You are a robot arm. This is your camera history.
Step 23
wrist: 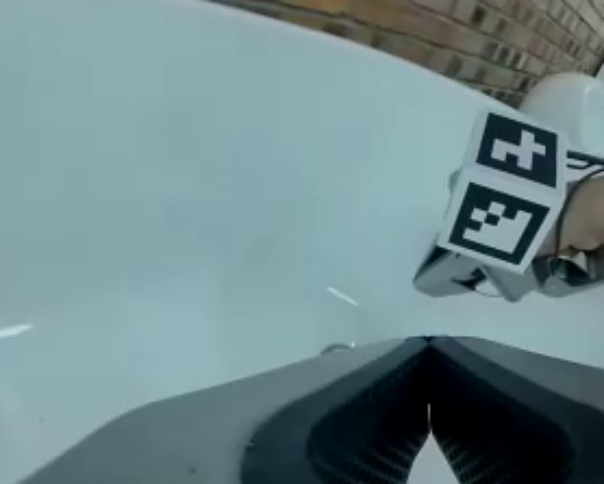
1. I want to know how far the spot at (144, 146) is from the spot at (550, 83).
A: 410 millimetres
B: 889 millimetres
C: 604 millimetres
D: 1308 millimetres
B: 889 millimetres
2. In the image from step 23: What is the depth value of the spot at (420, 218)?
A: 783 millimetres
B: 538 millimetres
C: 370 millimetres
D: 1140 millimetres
B: 538 millimetres
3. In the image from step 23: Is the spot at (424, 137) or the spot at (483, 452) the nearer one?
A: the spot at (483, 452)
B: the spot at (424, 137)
A: the spot at (483, 452)
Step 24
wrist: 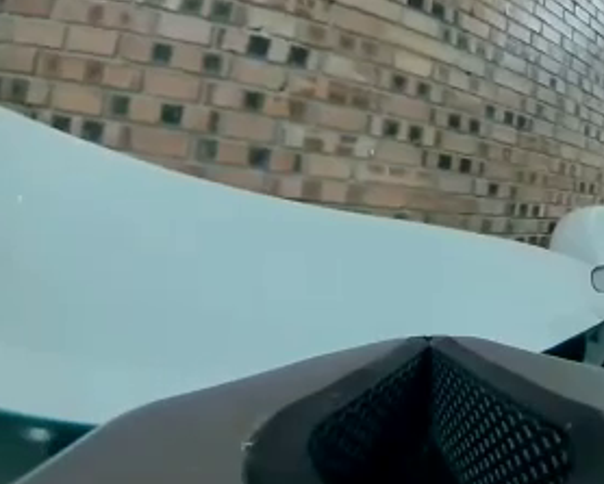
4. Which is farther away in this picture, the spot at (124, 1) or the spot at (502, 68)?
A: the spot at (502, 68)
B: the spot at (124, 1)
A: the spot at (502, 68)
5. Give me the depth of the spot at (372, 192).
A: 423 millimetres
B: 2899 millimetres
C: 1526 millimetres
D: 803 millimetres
D: 803 millimetres
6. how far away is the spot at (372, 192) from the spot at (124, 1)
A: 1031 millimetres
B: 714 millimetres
B: 714 millimetres
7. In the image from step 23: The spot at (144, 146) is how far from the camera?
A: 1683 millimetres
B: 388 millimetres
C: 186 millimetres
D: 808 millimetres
B: 388 millimetres
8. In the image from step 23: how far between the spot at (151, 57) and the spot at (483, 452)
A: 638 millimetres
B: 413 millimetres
B: 413 millimetres
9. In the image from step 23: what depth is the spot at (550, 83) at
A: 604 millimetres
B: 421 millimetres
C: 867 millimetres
A: 604 millimetres
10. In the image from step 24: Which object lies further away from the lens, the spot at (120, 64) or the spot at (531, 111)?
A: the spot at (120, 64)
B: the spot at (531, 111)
B: the spot at (531, 111)
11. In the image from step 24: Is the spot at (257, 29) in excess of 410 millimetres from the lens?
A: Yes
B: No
A: Yes
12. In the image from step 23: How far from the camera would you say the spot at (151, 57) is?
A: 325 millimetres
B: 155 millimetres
A: 325 millimetres
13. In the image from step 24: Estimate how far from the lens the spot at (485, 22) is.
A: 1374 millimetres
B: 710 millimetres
B: 710 millimetres
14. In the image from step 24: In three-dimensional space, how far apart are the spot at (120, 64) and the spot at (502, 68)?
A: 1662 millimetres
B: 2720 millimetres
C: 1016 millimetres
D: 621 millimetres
C: 1016 millimetres
